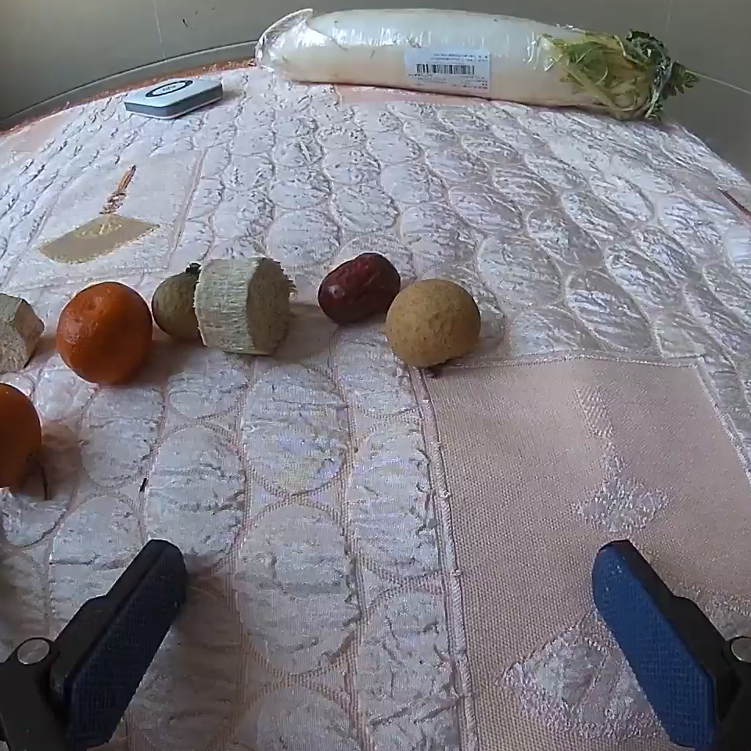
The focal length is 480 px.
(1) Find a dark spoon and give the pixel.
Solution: not in frame
(2) what is distance of the red date to the camera
I need it in cm.
Solution: 15.2
(3) Find a cane chunk. Give the pixel, then the depth in cm.
Solution: (246, 306), 13.3 centimetres
(4) Point to a round brown fruit, then give the depth in cm.
Solution: (433, 323), 13.3 centimetres
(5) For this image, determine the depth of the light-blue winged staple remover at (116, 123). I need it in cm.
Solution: no light-blue winged staple remover visible
(6) Locate a wrapped white radish with one point.
Solution: (433, 55)
